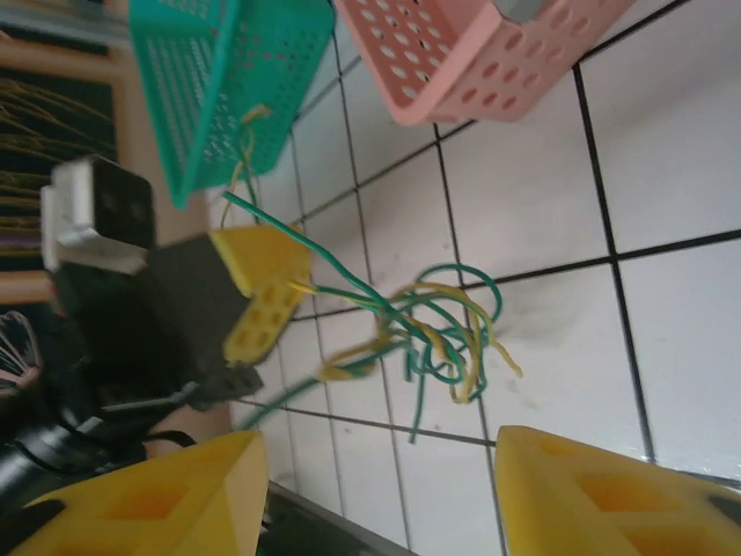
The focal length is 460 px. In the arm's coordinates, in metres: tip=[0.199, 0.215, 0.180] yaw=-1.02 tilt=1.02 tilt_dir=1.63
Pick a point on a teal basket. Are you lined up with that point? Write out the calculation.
Teal basket: at (217, 58)
Where the gripper would land, going straight down: (712, 347)
Offset right in the image ≈ -0.275 m
Offset up in the image ≈ 0.194 m
Image right, in the arm's axes = (cos(yaw), sin(yaw)) = (cos(-1.02), sin(-1.02)) = (0.523, -0.852)
Image up, in the arm's axes = (-sin(yaw), cos(yaw)) = (0.852, 0.523)
Move = offset right · image right + offset up · image up = -0.275 · (0.523, -0.852) + 0.194 · (0.852, 0.523) = (0.021, 0.336) m
Target = tip + move = (0.199, 0.215) + (0.021, 0.336) = (0.220, 0.551) m
Length of the move = √(0.021² + 0.336²) = 0.337 m
Lined up (within 0.02 m)? 0.337 ≥ 0.02, so no
